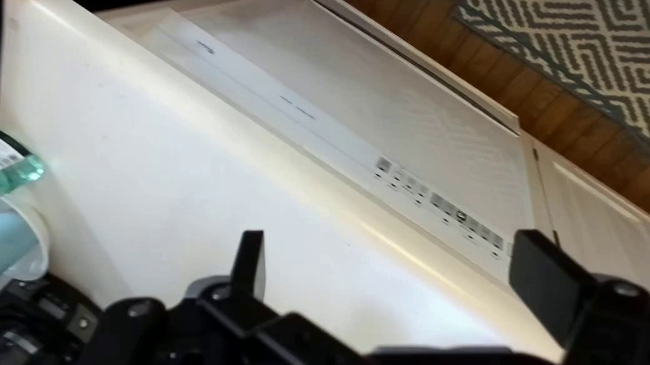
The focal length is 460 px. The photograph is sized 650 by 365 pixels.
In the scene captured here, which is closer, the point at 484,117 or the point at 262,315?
the point at 262,315

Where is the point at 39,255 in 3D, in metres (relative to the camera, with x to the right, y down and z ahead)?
(-0.371, 0.096, 0.579)

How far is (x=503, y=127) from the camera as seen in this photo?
1.035 meters

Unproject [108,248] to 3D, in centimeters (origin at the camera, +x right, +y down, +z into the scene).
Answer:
(-27.9, 8.5, 57.7)

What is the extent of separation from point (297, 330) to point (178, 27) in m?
0.611

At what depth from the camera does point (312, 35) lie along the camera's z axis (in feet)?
2.849

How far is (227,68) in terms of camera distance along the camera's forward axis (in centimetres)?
59.5

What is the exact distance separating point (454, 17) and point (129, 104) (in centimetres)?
97.6

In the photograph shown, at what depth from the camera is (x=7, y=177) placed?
1.671ft

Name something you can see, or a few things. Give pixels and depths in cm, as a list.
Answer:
- buttons (444, 207): 58.4 cm

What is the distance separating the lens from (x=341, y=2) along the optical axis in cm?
115.9

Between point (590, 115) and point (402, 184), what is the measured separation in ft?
2.929

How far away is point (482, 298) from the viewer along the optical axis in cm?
44.1

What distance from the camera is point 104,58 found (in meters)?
0.454

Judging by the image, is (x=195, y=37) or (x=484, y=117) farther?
(x=484, y=117)

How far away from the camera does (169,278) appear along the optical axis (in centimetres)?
56.3

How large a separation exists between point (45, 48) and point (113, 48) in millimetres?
83

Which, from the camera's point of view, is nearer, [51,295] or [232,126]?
[232,126]
